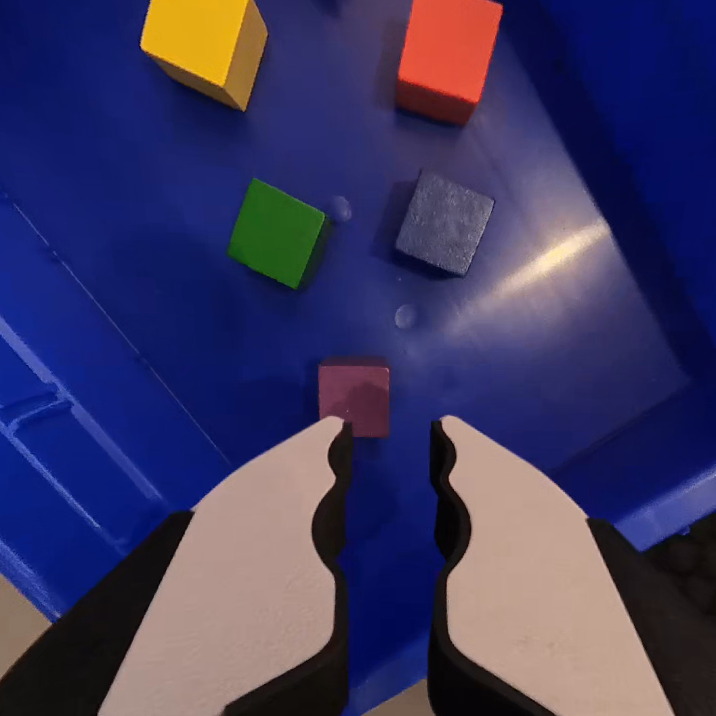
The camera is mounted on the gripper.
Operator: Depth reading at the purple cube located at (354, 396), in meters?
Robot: 0.189 meters.
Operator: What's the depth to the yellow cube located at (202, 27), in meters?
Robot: 0.179 meters.
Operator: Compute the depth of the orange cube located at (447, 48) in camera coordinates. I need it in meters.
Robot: 0.174 meters.
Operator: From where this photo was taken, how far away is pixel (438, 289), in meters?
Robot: 0.208 meters.
